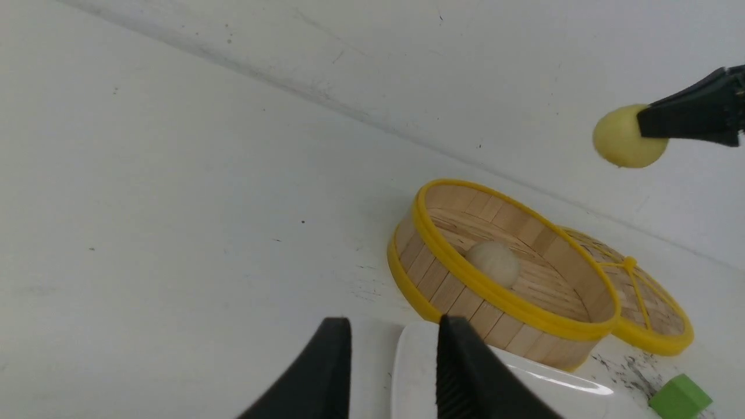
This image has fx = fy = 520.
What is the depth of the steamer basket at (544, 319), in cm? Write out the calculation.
Actual size ~ 21.8 cm
Edges: (396, 229), (618, 318)
Size in pixels = sqrt((618 - 396)**2 + (318 - 229)**2) = 239 px
Distance from the camera = focal length * actual size / size in pixels = 520 * 21.8 / 239 = 47.4 cm
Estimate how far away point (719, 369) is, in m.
0.64
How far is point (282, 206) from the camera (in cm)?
51.1
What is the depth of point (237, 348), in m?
0.34
